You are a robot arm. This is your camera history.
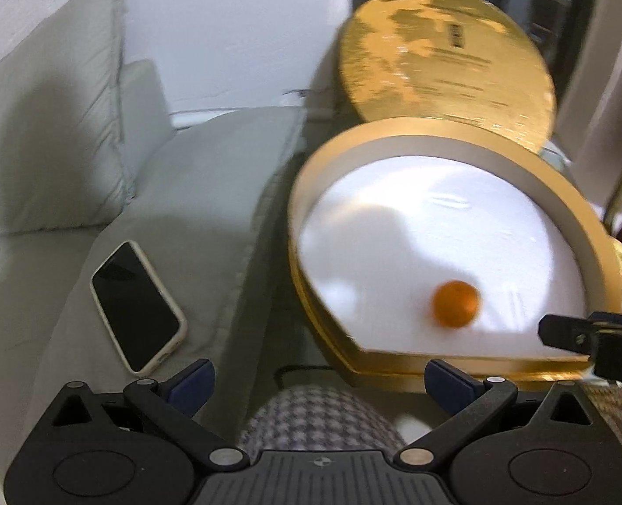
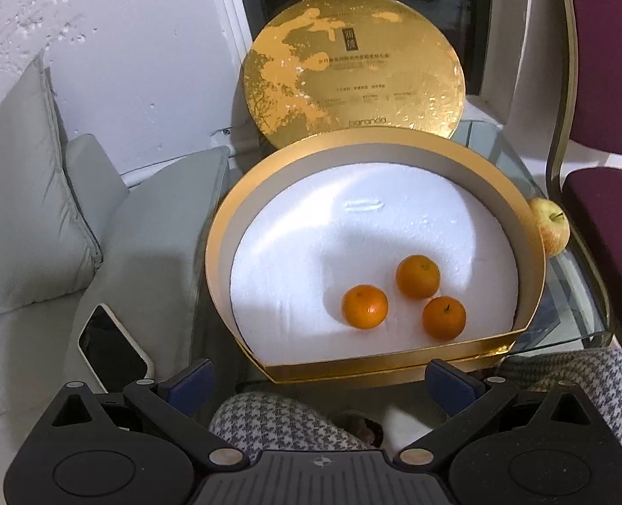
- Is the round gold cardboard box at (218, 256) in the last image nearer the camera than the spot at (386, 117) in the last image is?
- yes
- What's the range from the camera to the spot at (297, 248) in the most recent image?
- 15 inches from the camera.
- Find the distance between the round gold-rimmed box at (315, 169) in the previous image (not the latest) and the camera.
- That's 13 inches.
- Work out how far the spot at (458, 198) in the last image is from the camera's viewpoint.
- I'd say 16 inches.
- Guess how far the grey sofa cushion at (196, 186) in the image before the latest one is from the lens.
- Depth: 16 inches.
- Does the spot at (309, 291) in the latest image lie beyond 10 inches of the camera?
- yes
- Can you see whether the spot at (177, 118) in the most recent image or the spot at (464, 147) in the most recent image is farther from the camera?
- The spot at (177, 118) in the most recent image.
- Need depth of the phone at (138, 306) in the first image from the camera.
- I'd estimate 12 inches.
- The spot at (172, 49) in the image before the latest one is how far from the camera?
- Approximately 19 inches.
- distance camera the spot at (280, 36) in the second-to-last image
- 18 inches, roughly.
